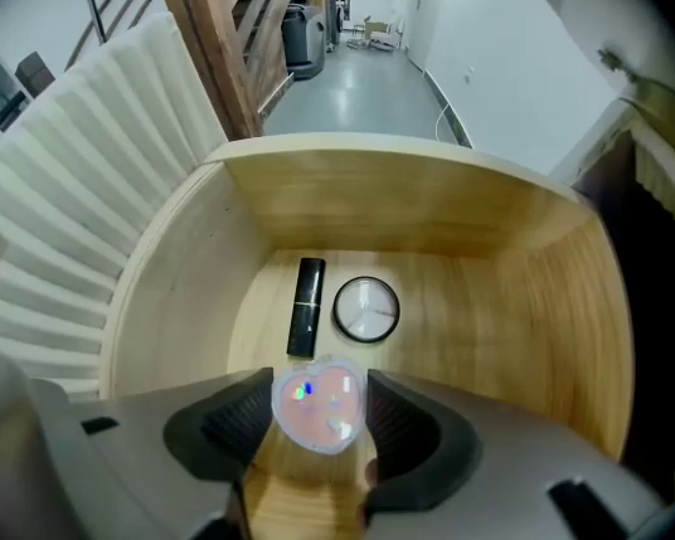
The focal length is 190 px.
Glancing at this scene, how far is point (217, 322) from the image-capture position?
123mm

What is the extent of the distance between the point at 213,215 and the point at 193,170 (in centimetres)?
2.7

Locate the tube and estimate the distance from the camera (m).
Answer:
(306, 305), 0.144 m

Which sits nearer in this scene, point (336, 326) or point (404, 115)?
point (336, 326)

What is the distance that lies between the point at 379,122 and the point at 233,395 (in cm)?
153.4

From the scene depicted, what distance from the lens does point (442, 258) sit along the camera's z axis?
0.169 metres

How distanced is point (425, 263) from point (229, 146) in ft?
0.559

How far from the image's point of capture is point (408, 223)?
0.427 feet

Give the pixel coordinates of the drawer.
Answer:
(506, 297)

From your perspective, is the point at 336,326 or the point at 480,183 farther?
the point at 336,326

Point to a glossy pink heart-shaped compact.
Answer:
(316, 412)

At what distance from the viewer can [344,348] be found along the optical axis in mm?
143

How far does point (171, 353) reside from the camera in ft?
0.261

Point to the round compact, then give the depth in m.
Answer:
[367, 309], 0.146 m

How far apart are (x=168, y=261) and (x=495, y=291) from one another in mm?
250

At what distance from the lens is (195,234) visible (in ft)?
0.276

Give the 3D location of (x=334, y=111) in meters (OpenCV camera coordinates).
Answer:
(-0.004, -1.139, 1.152)

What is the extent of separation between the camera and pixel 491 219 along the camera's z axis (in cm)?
11.5

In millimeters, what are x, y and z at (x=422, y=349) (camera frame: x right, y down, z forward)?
(70, 64, 142)

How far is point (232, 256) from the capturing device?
0.397ft
